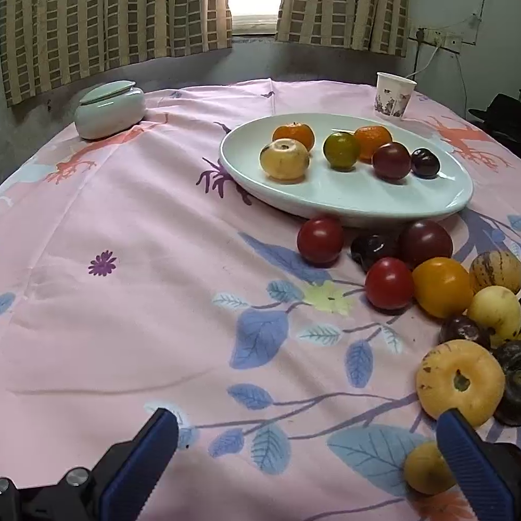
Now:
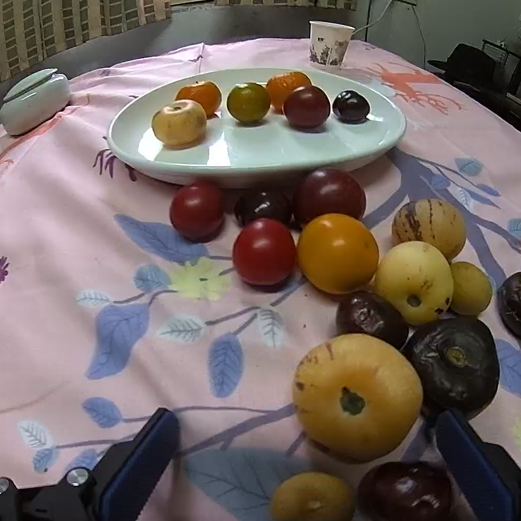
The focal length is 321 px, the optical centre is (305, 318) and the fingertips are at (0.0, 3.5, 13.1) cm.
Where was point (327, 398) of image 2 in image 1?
[446, 377]
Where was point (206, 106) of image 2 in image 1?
[307, 148]
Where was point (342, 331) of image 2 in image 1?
[448, 342]
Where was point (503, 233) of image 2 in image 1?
out of view
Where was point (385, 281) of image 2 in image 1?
[475, 310]
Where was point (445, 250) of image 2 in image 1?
[511, 291]
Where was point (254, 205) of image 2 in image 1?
[373, 244]
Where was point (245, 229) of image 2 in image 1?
[374, 264]
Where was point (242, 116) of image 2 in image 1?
[338, 162]
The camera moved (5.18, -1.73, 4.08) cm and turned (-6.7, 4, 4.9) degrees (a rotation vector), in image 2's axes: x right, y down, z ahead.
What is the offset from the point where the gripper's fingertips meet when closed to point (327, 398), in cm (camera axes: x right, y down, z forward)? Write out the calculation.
Match in image 1: (446, 377)
Lens distortion: too large to triangulate
Depth by eye ≈ 10.1 cm
Right of the camera = (x − centre x) × depth / focal length = (327 − 305) × 10.1 / 321 = 0.7 cm
Down from the camera = (y − centre y) × depth / focal length = (398 − 318) × 10.1 / 321 = 2.5 cm
Offset = (right, down, depth) − fingertips = (0.7, 2.5, 10.1) − (0.0, 3.5, 13.1) = (0.7, -1.0, -3.0) cm
Between the fingers? maybe
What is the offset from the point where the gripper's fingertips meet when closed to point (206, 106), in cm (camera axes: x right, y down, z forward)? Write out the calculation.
Match in image 1: (307, 148)
Lens distortion: too large to triangulate
Depth by eye ≈ 23.8 cm
Right of the camera ≈ -9.2 cm
Down from the camera ≈ -19.6 cm
Offset = (right, down, depth) − fingertips = (-9.2, -19.6, 23.8) − (0.0, 3.5, 13.1) = (-9.2, -23.1, 10.7) cm
Between the fingers? no
